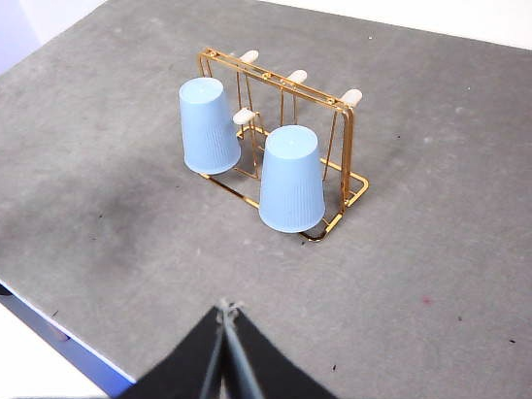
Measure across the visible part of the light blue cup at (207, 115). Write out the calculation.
Physical size: about 11.6 cm
Opposite edges: (204, 78), (214, 172)
Apparent size = sqrt((214 - 204)^2 + (172 - 78)^2) = 95 px
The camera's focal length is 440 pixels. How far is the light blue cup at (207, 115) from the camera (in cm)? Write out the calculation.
Depth = focal length * physical size / apparent size = 440 * 11.6 / 95 = 53.7 cm
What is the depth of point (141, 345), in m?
0.512
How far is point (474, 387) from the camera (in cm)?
43.5
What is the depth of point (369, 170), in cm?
62.0
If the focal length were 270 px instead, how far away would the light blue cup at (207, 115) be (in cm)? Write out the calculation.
Depth = focal length * physical size / apparent size = 270 * 11.6 / 95 = 33.0 cm
